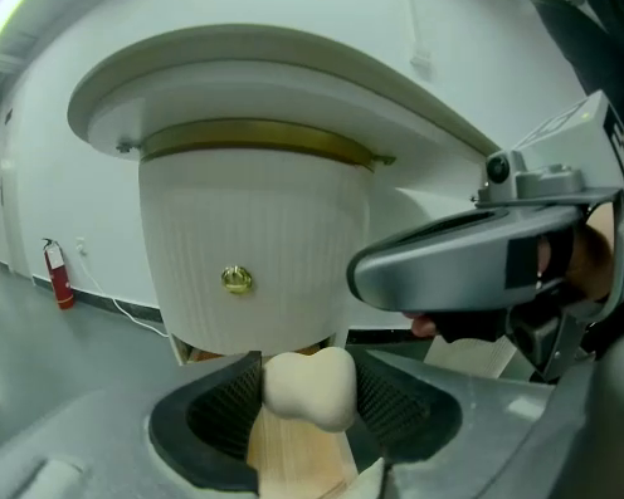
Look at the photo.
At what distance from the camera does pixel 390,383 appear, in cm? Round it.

That's 6 centimeters.

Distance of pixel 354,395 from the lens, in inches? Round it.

I'd estimate 3 inches.

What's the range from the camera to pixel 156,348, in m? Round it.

The camera is 0.58 meters from pixel 156,348.

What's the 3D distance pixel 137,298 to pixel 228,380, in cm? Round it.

My estimate is 102 centimeters.

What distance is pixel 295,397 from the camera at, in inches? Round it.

About 3 inches from the camera.

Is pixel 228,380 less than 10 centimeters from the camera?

Yep

